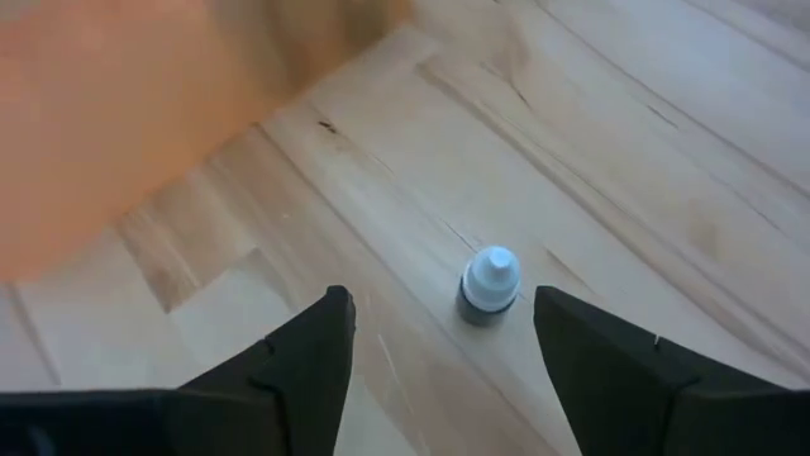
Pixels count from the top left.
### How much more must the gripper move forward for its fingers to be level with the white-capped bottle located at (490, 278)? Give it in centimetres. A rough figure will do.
1 centimetre

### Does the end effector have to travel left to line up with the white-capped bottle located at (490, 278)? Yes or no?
No

